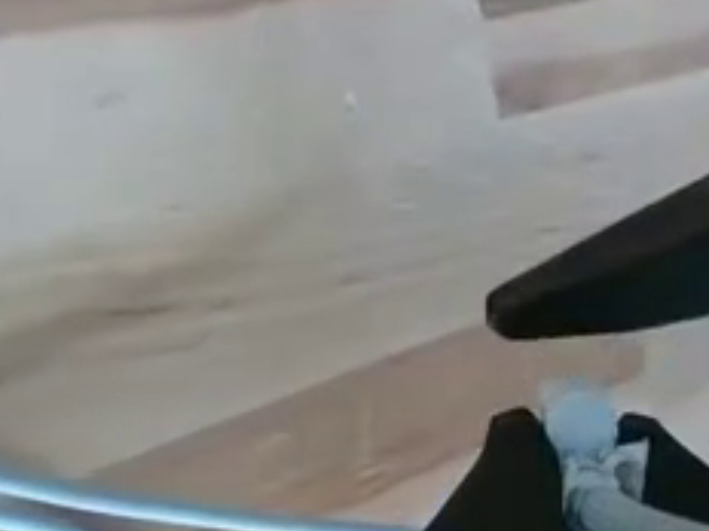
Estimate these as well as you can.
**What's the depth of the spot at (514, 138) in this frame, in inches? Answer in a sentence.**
The distance from the camera to the spot at (514, 138) is 9.0 in.

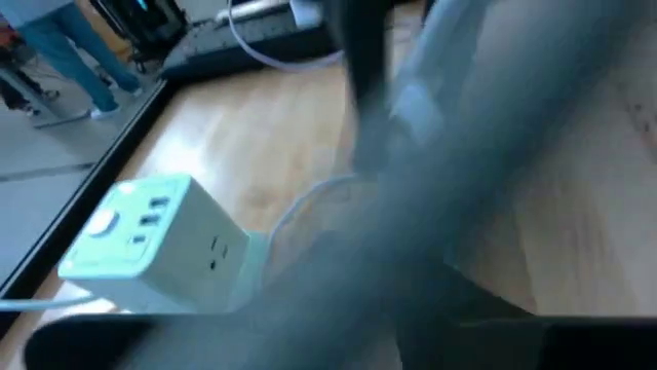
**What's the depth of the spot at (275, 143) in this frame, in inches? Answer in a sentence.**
The distance from the camera to the spot at (275, 143) is 13.2 in.

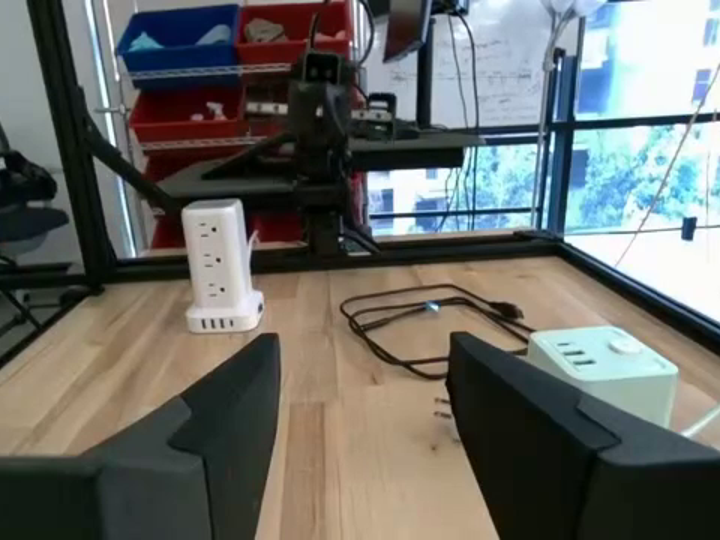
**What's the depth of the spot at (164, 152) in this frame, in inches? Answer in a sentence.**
The distance from the camera to the spot at (164, 152) is 95.0 in.

